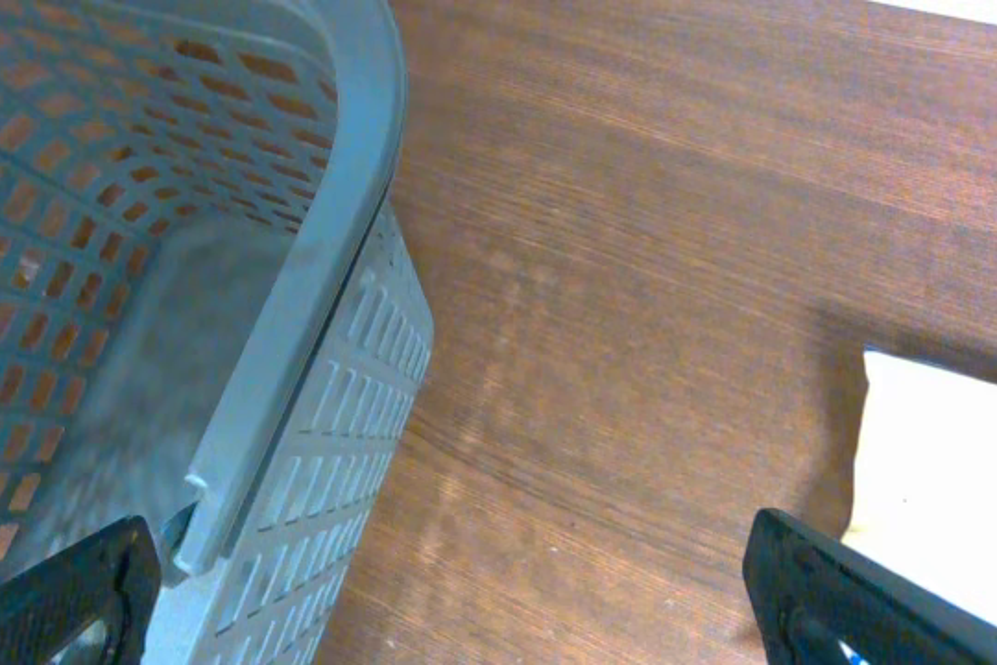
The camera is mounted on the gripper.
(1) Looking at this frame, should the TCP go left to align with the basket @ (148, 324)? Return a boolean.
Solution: true
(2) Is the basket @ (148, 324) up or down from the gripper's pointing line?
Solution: Move the gripper down.
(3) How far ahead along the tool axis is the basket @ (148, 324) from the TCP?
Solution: Close to 33 cm.
